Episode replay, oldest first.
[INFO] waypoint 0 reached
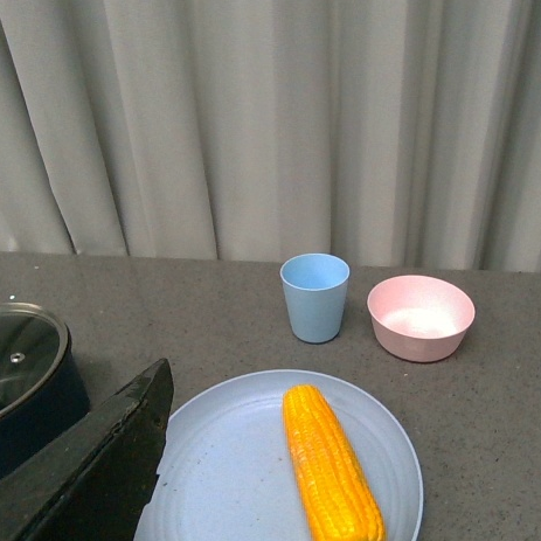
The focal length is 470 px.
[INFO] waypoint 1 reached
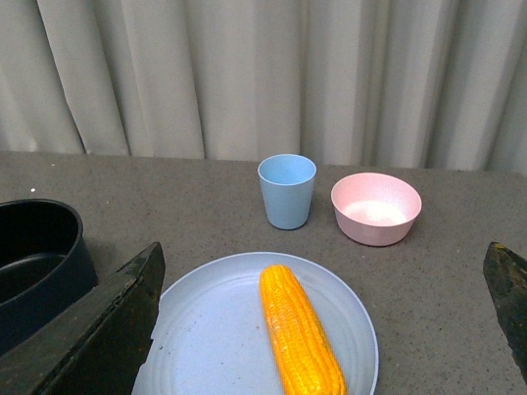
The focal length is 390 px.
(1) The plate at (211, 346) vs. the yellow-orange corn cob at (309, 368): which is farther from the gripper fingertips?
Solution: The plate.
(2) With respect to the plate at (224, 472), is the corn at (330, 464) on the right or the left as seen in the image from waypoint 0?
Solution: Right.
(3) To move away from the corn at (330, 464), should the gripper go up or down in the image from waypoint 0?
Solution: Up.
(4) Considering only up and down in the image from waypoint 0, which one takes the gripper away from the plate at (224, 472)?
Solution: Up.
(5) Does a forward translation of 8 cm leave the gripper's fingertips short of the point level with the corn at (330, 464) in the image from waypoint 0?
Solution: Yep.
